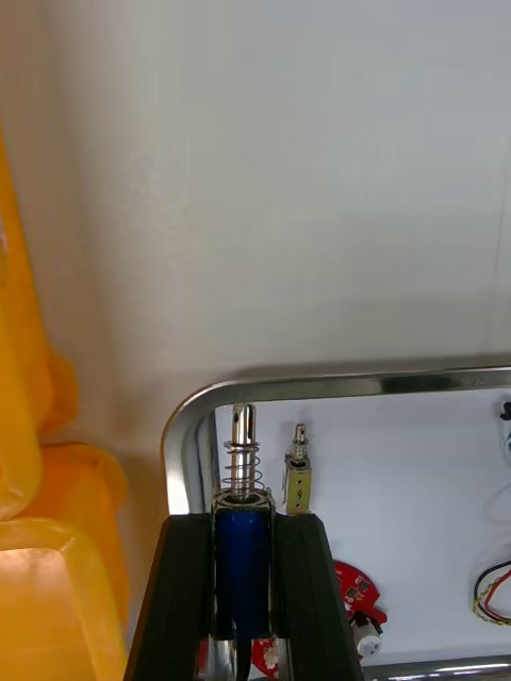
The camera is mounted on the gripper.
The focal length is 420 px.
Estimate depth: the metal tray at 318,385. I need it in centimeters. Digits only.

19.3

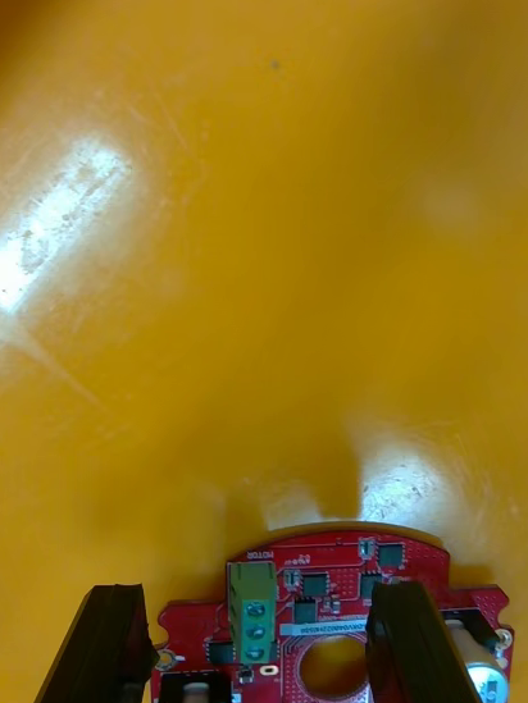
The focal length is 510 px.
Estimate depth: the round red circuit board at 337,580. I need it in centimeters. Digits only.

11.9

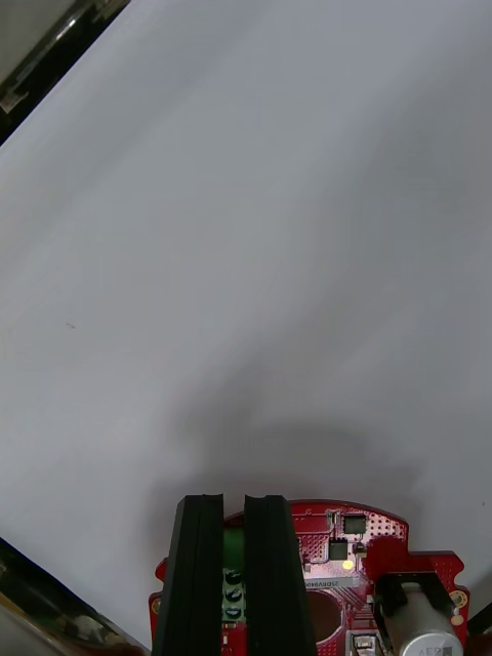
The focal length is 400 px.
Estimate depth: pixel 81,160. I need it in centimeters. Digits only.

10.8

